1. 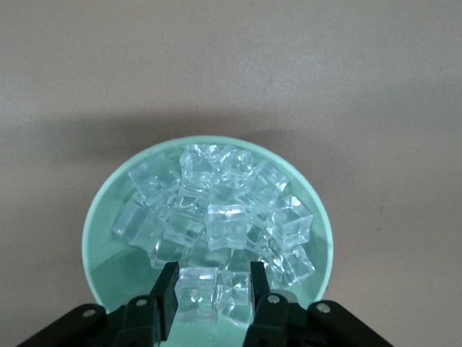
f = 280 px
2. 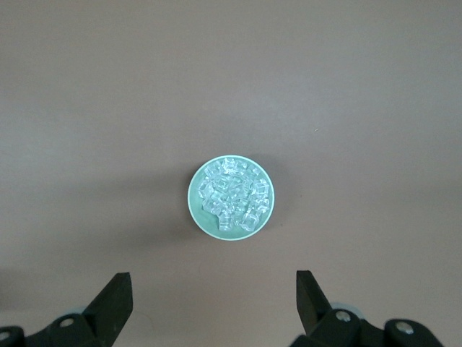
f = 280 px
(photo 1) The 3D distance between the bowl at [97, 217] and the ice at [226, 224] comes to 7 cm.
